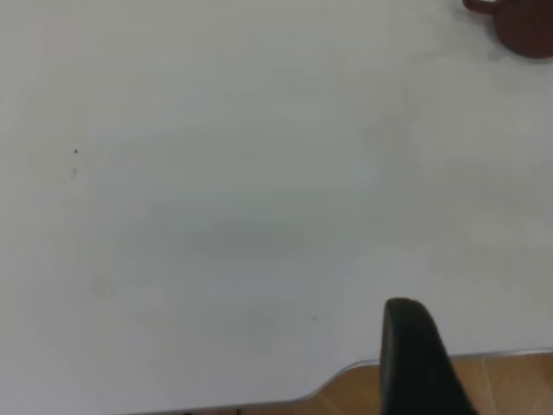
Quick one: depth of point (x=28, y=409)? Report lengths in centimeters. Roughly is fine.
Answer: 45 cm
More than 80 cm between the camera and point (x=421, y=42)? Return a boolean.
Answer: False
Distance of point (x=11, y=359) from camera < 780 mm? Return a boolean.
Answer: True
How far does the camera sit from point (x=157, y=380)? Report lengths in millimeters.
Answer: 456 mm
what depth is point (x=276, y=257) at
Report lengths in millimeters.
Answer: 498 mm
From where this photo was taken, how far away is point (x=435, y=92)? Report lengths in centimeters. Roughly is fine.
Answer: 57 cm
